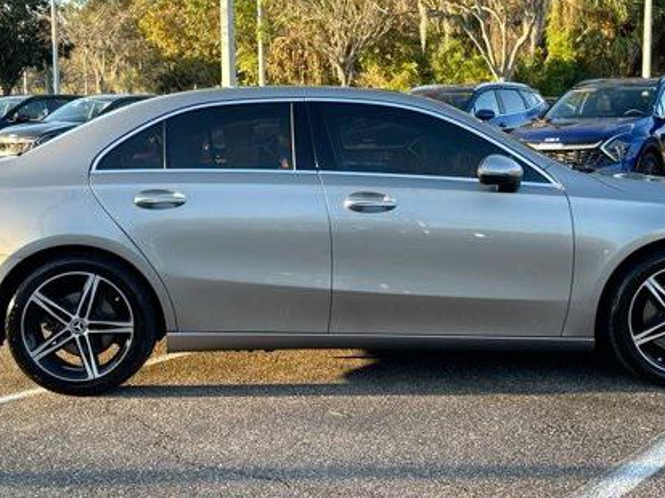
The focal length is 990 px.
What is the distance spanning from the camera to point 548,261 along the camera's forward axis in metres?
5.00

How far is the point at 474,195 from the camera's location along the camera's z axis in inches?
198

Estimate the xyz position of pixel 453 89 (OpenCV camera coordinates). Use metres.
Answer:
(1.85, -2.44, 15.03)

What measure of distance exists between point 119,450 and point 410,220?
176 cm

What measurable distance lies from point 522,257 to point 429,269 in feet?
1.56

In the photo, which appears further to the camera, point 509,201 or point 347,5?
point 347,5

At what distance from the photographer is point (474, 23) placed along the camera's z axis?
33.4 meters

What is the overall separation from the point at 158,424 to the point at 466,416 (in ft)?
4.84

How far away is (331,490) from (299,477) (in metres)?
0.19

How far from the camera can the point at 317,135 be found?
519 cm

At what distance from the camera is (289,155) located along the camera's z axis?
5152mm

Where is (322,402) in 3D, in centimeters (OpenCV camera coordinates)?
(-5, 78, 508)

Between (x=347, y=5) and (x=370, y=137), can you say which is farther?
(x=347, y=5)

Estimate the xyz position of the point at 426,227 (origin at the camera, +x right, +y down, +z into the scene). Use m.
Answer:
(0.47, -0.11, 4.98)

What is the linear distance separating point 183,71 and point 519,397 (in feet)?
173

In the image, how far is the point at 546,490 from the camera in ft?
12.8

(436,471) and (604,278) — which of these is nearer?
(436,471)

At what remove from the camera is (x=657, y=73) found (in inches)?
1506

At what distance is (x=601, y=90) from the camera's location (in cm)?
1263

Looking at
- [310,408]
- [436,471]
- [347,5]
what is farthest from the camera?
[347,5]

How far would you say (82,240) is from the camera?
5.03 metres

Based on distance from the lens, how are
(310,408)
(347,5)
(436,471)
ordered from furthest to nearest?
(347,5)
(310,408)
(436,471)

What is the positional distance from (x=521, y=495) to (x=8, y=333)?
8.96ft
